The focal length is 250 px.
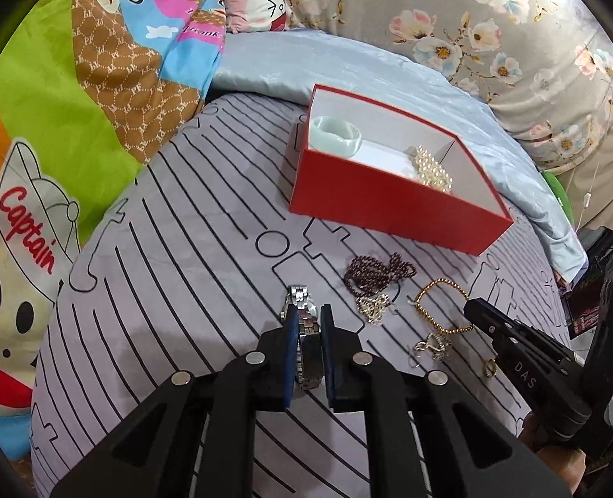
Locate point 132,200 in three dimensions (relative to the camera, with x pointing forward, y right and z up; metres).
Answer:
(0.174, -0.154, 0.043)

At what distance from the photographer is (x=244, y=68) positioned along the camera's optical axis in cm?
31.5

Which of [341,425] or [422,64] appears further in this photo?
[422,64]

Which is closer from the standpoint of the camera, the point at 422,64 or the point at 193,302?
the point at 193,302

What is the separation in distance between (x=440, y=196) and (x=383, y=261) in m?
0.074

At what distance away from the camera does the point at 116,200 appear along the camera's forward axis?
0.587 ft

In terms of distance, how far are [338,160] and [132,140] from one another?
0.948ft

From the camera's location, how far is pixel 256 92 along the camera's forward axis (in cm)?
33.8

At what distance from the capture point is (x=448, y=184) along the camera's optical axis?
273 mm

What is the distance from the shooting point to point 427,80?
2.331ft

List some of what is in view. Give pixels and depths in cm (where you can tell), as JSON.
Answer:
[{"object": "grey sheet", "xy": [181, 236], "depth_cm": 16.9}, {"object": "grey floral fabric", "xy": [507, 49]}, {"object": "silver watch", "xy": [307, 335], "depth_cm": 11.8}]

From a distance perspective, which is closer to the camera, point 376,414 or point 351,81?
point 376,414

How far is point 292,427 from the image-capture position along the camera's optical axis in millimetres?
120

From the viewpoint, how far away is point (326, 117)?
29.2 cm

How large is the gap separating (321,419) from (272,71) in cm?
45.0

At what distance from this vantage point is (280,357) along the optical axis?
0.253 ft

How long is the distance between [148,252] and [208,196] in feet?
0.236

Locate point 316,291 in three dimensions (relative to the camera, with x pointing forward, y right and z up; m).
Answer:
(0.174, 0.007, -0.031)
